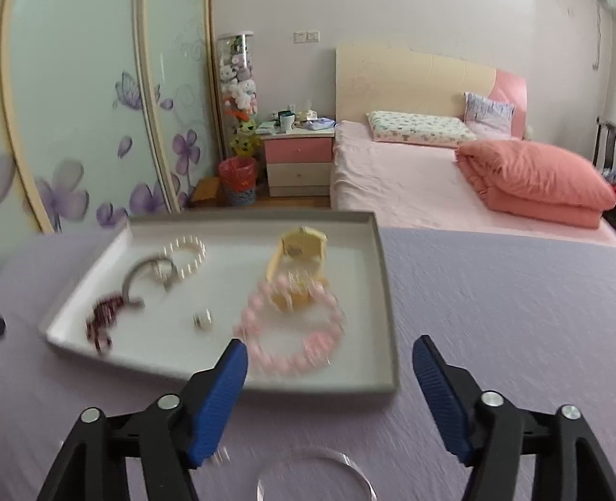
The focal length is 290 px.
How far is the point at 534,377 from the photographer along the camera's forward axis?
171 millimetres

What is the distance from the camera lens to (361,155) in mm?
1423

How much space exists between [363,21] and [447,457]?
87.85 inches

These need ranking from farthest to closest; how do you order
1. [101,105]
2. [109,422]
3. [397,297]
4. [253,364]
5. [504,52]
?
[504,52]
[101,105]
[397,297]
[253,364]
[109,422]

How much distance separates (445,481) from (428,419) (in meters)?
0.047

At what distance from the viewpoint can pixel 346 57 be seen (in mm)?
1670

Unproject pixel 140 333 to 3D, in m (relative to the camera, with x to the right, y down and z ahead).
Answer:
(-0.157, 0.074, 0.232)

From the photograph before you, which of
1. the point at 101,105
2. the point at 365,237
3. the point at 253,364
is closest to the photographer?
the point at 253,364

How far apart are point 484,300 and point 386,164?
3.895 feet

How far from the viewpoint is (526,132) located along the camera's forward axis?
5.642ft

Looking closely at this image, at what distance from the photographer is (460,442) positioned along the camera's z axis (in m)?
0.057

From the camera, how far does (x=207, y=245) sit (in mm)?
331

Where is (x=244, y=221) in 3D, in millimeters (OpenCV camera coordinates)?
(-74, -34, 338)

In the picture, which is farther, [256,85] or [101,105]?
[256,85]

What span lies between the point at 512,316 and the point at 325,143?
1.713 m

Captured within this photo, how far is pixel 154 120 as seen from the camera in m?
1.223

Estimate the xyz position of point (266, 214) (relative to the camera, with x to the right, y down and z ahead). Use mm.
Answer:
(-48, -41, 332)

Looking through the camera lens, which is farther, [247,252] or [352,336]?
[247,252]

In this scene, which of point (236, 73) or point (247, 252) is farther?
point (236, 73)

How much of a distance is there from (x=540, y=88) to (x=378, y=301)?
2.626m

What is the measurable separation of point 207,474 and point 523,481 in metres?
0.211

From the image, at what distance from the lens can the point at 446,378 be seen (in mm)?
77

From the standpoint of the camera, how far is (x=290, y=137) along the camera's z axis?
1.764 meters
